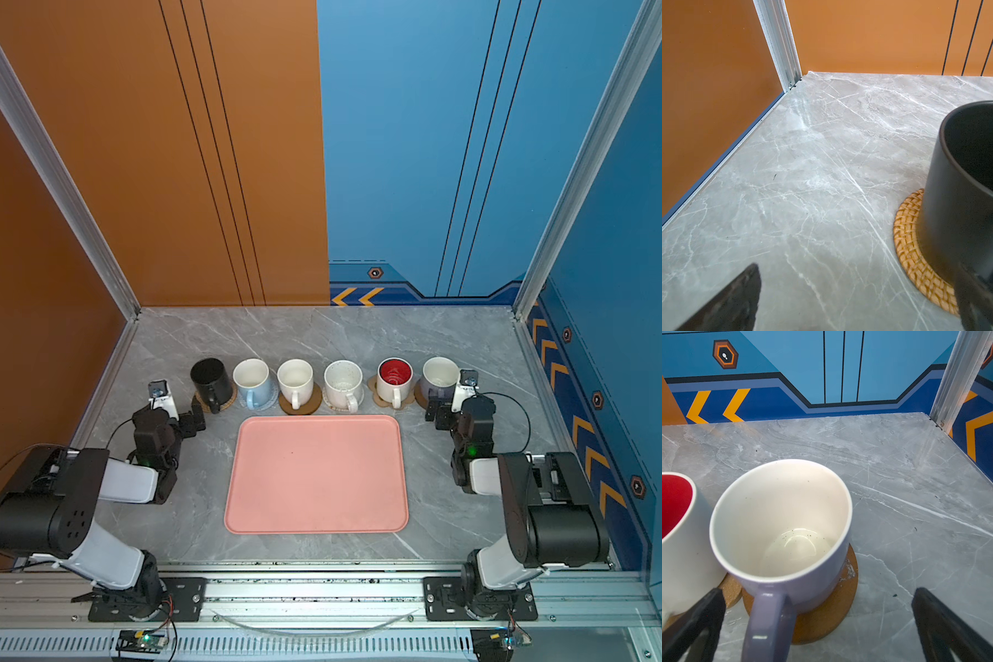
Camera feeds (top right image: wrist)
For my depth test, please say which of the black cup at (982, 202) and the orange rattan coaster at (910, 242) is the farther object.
the orange rattan coaster
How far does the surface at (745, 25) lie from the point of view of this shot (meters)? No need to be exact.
~0.38 m
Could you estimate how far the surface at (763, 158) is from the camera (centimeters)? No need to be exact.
~28 cm
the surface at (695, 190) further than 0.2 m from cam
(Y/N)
Y
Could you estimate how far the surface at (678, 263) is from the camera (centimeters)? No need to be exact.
~20 cm
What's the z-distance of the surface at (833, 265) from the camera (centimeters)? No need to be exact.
~17 cm
